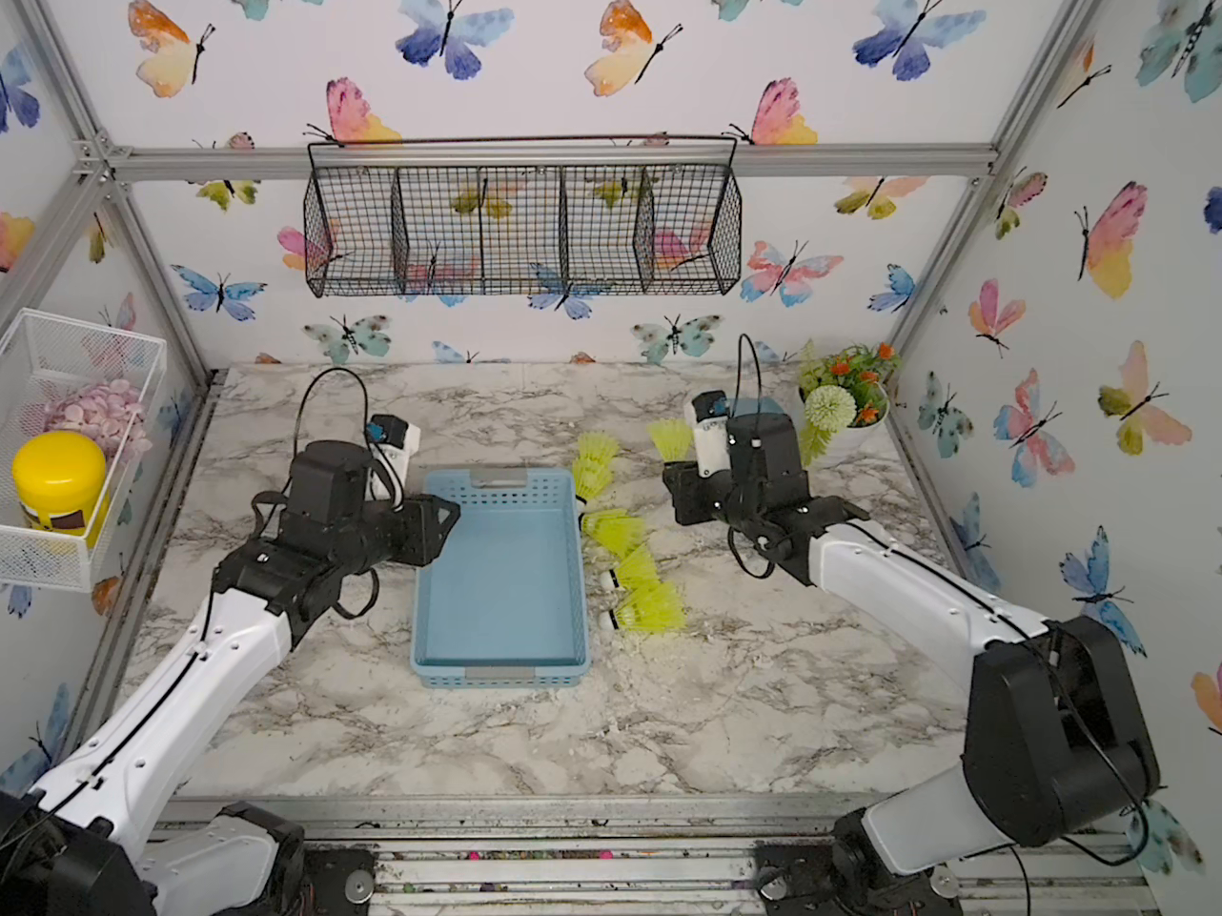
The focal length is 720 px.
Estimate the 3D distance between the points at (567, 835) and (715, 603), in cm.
34.7
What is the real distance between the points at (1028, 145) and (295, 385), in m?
1.110
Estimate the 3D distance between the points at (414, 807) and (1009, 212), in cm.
108.0
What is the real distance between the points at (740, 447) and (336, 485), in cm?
38.5
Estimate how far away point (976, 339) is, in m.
1.032
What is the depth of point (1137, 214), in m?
0.761
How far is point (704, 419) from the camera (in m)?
0.796
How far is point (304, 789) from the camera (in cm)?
82.1
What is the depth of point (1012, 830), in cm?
46.3
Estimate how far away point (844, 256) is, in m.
1.098
